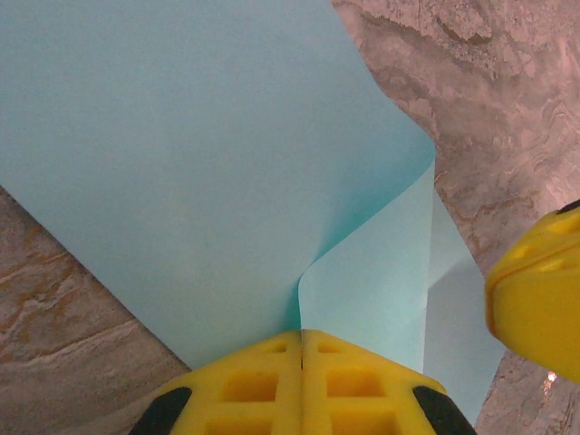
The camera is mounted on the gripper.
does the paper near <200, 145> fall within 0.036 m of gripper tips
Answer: no
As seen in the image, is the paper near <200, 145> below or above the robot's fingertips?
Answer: above
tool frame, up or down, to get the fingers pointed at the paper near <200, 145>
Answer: up
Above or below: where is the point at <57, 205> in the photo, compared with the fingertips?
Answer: above
